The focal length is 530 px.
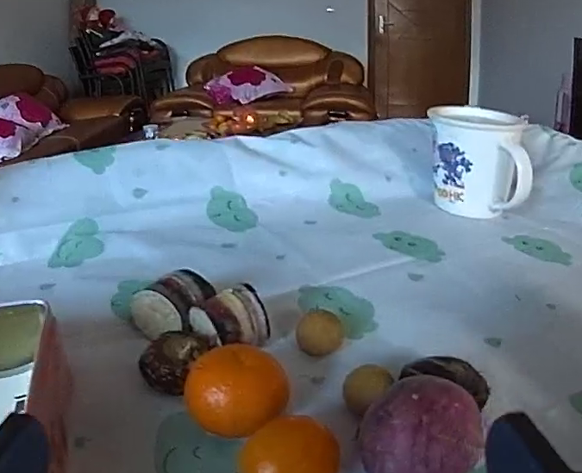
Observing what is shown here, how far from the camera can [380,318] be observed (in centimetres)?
32.6

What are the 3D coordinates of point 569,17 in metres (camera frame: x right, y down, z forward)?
(1.473, -1.168, 2.334)

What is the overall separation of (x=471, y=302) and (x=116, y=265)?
267mm

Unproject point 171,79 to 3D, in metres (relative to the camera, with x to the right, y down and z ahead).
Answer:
(-1.011, -1.352, 4.300)

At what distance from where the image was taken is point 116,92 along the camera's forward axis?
12.918 ft

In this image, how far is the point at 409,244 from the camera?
1.419 feet

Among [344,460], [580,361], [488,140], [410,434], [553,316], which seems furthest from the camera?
[488,140]

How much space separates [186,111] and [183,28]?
1261mm

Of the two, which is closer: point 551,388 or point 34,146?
point 551,388

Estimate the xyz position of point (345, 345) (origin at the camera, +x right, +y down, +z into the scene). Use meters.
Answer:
(0.032, 0.063, 0.300)

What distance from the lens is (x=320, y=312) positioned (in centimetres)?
29.2

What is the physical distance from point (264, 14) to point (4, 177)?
4111mm

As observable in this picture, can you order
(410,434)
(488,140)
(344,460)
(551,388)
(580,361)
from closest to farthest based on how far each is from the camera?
(410,434), (344,460), (551,388), (580,361), (488,140)

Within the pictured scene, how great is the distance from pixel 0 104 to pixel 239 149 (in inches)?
109.32

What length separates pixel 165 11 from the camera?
164.93 inches

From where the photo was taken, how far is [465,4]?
398.2 cm

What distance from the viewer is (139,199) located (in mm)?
479

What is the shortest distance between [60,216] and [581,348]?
0.43 m

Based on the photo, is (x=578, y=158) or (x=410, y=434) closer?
(x=410, y=434)

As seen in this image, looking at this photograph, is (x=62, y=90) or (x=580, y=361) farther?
(x=62, y=90)

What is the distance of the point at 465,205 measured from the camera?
1.621ft

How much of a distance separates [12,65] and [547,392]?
149.24 inches

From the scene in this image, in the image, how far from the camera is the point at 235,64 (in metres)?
3.88
